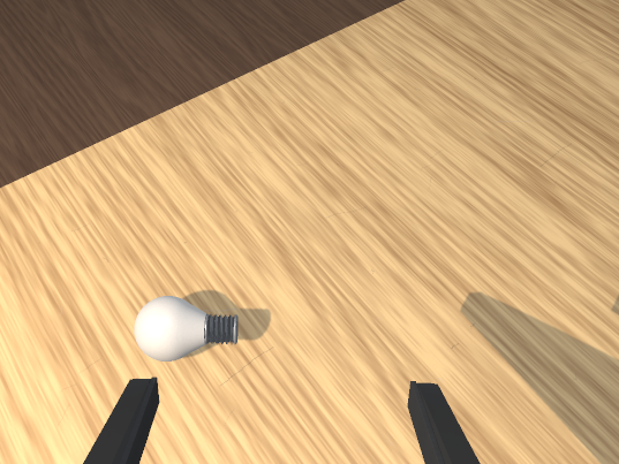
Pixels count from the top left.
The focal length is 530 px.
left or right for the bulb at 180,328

left

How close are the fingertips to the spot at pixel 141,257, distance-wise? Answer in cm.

about 23.0 centimetres

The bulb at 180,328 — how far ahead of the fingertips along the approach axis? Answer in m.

about 0.134 metres

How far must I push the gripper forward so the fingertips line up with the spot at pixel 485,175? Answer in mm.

about 267 millimetres

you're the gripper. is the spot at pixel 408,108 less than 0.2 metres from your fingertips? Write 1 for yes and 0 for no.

0

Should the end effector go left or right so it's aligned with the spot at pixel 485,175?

right

